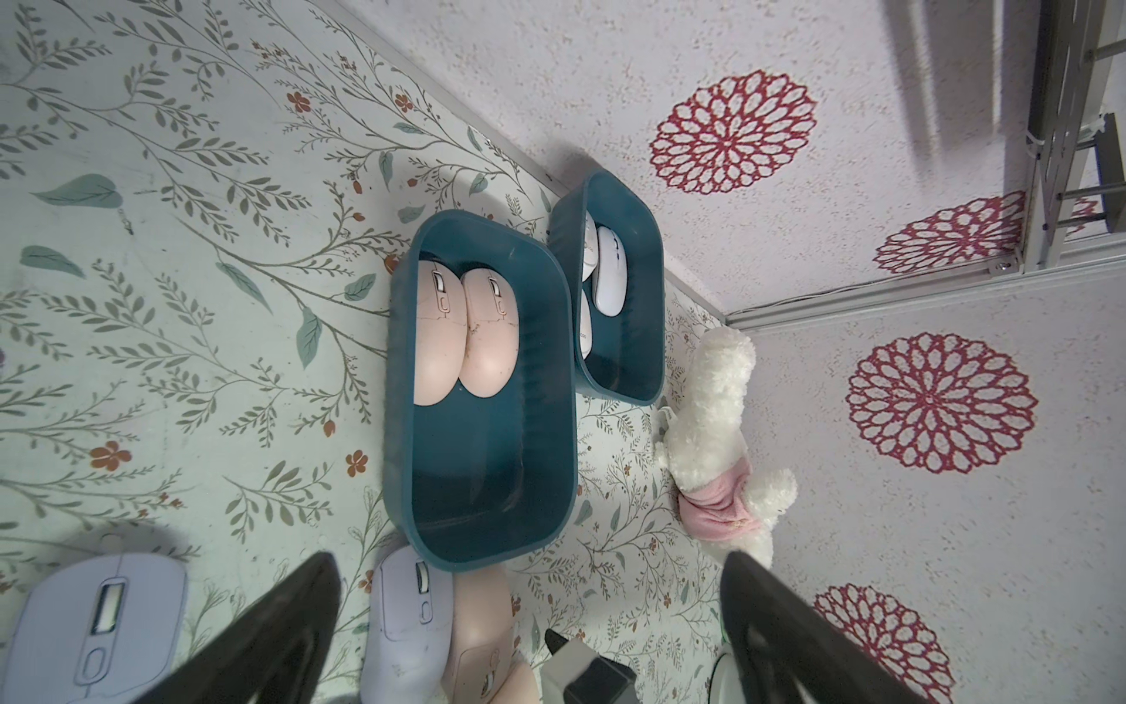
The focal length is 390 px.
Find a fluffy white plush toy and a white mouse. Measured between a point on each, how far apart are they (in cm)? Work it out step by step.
Fluffy white plush toy: at (733, 500), depth ≈ 48.4 cm
White mouse: at (611, 255), depth ≈ 51.5 cm
Offset in the image plane ≈ 32.4 cm
Depth offset = 51.5 − 48.4 = 3.1 cm
Total distance = √(offset in the image plane² + depth offset²) = √(32.4² + 3.1²) = 32.5 cm
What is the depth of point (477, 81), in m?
0.408
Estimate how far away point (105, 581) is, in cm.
18.5
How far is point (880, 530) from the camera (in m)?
0.619
